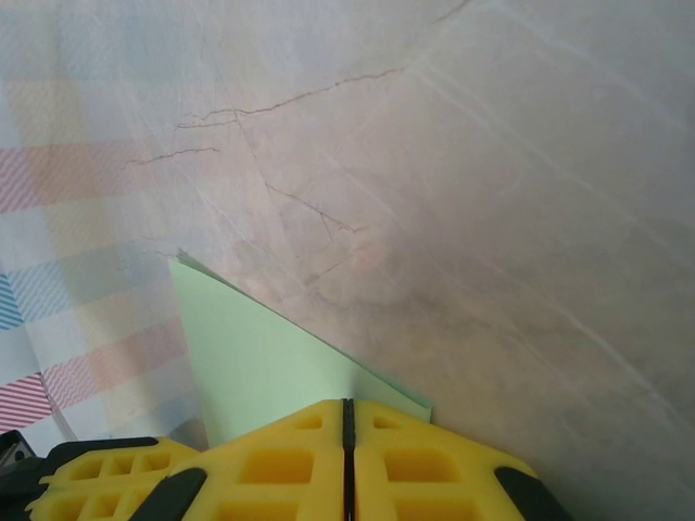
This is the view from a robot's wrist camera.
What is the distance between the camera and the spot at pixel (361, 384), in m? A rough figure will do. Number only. 0.09
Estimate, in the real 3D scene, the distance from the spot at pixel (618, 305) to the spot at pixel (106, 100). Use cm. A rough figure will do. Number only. 16
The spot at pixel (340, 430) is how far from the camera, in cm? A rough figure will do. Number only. 8
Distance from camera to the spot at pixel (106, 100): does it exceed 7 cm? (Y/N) Y
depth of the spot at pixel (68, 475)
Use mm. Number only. 155
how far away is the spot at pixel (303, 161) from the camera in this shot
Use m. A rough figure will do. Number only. 0.08
